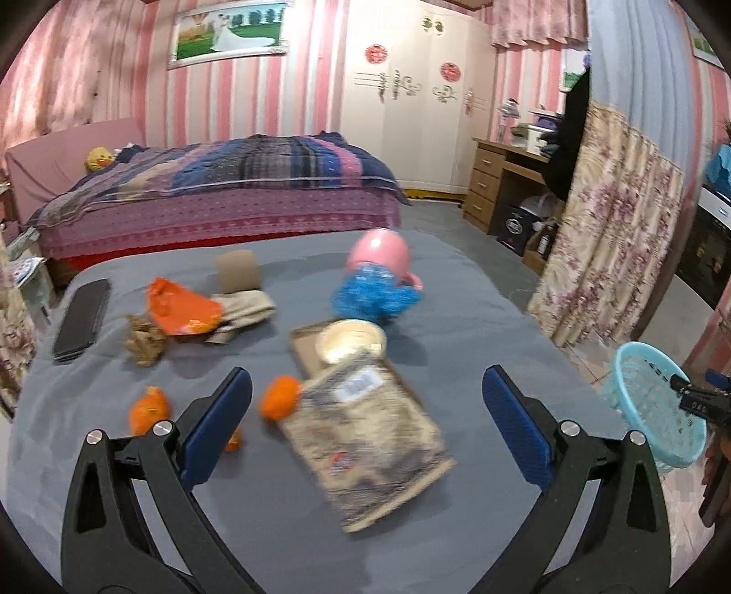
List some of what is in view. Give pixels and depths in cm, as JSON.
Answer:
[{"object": "grey table", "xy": [480, 320], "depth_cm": 33.9}]

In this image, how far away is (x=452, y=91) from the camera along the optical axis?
7.086 ft

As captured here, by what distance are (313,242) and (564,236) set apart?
2.604 ft

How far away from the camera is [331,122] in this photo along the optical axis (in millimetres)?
2636

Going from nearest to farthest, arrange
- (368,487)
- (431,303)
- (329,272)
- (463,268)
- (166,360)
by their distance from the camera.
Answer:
(368,487)
(166,360)
(431,303)
(329,272)
(463,268)

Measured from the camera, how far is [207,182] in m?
0.992

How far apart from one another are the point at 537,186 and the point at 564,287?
4.663 feet

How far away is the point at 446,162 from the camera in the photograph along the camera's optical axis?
2.577 m

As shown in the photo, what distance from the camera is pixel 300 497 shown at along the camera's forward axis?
0.157 m

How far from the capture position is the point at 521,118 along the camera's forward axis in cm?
192.3

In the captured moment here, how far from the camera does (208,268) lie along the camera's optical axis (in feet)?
1.223

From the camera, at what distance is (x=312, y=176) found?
1.092m

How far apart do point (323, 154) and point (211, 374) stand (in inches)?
46.18

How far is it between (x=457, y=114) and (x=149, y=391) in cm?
302.0

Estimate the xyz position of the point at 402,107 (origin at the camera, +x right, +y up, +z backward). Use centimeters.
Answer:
(33.8, 168.1, -218.5)

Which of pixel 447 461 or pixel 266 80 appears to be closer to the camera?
pixel 447 461

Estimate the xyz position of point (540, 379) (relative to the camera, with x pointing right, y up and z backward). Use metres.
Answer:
(0.197, -0.099, -0.263)

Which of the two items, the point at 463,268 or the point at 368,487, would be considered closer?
the point at 368,487
